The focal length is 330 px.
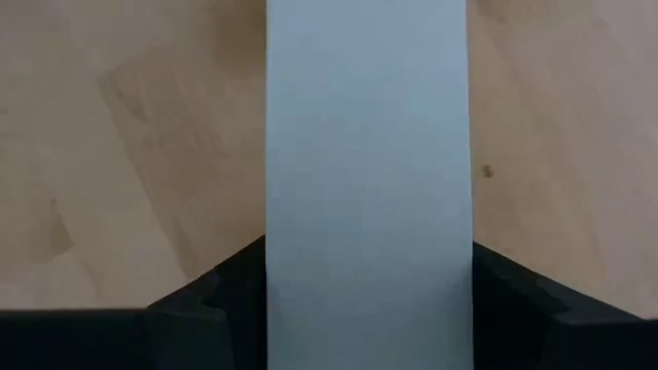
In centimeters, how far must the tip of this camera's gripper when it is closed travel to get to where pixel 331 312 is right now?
3.2

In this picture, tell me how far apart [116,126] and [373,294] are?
5.92 inches

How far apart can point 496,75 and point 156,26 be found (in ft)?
0.533

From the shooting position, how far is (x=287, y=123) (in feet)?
0.274

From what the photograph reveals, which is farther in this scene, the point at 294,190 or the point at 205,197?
the point at 205,197

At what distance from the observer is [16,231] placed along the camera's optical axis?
0.163m

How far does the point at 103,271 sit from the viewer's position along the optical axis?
16.0cm

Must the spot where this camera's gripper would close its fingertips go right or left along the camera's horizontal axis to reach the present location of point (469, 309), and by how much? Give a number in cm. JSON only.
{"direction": "right", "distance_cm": 2.3}

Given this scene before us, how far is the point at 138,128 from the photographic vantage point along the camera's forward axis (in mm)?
160

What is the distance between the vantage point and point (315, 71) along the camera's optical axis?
84 mm

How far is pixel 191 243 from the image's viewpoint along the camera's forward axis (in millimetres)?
158

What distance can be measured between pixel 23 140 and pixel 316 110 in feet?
0.553

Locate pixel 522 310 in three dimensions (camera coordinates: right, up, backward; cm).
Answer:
(3.7, -2.4, -6.4)

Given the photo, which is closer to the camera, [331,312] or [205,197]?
[331,312]

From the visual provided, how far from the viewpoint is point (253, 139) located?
0.515ft

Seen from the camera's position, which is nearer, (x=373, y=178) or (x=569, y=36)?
(x=373, y=178)

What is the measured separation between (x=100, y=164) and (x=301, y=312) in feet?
0.456

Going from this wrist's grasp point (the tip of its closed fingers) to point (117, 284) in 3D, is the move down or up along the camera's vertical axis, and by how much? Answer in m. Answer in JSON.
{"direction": "down", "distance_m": 0.029}

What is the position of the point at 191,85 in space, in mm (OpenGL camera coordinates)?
(-68, 48, -159)

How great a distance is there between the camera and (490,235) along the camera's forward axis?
0.492 ft

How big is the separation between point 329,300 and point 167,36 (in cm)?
15.0

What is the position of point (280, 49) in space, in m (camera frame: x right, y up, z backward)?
(-0.013, 0.035, -0.085)

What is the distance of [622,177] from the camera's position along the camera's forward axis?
0.147m

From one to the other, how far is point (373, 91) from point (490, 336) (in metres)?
0.064

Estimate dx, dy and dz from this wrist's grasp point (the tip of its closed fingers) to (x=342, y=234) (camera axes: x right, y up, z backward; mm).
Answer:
(-8, 7, 27)
